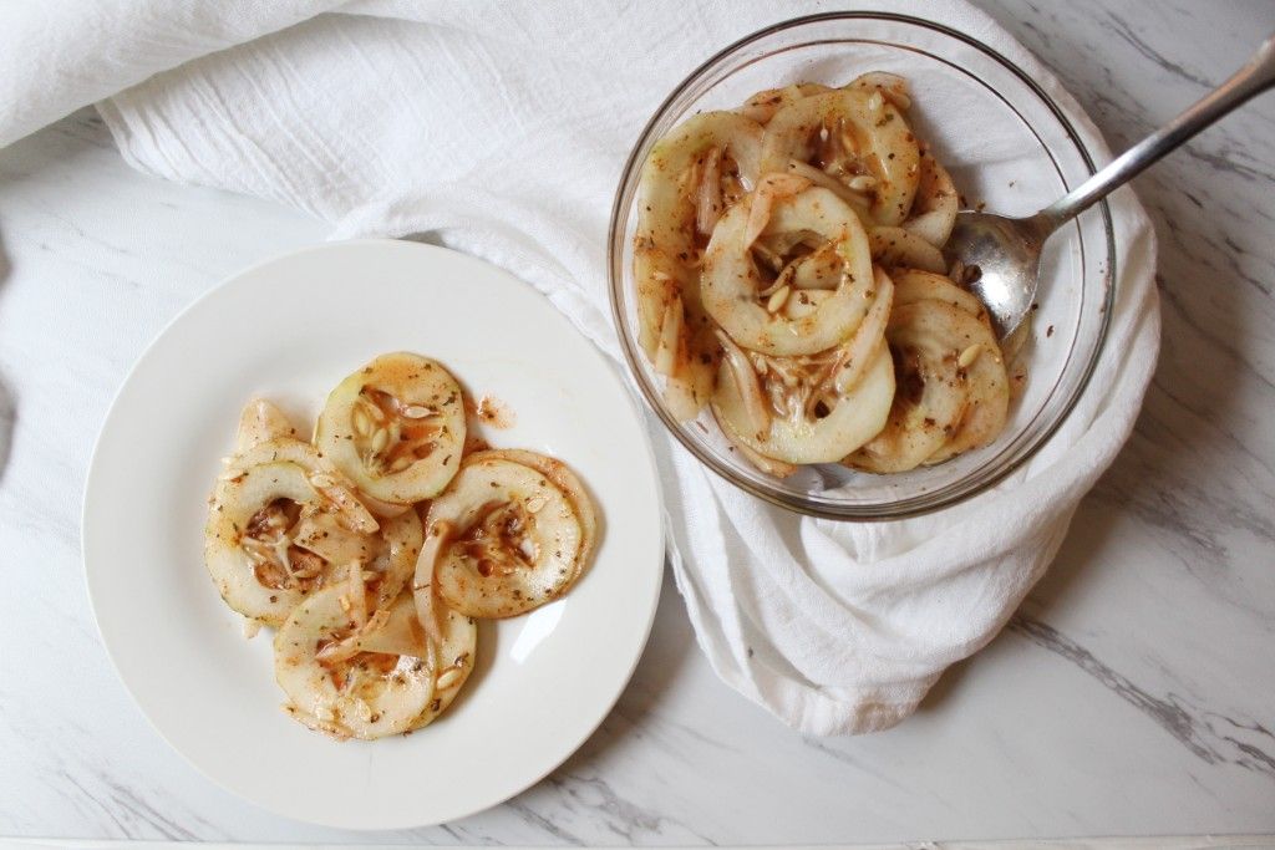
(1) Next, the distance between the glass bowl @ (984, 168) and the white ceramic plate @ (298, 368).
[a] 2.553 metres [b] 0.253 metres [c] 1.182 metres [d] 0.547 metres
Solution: b
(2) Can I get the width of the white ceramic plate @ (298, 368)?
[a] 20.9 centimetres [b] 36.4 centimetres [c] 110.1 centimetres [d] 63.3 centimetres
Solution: a
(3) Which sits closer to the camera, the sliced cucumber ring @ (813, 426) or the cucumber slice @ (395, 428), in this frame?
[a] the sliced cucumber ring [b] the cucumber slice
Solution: a
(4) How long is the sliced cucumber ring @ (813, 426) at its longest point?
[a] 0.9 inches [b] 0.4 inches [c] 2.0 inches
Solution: c
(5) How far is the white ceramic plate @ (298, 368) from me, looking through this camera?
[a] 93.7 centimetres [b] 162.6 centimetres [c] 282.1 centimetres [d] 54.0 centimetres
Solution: d
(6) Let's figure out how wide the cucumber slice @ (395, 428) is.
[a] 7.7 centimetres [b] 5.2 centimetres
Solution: b
